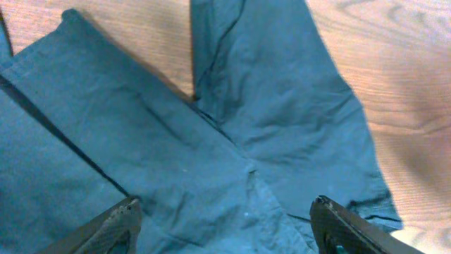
[request] Give the distance from the end effector fingertips to the garment at <227, 159>. (in centimeters) Reply in plain English.
[reply] Straight-line range from the fingertips to the garment at <227, 159>: 20.7 centimeters.
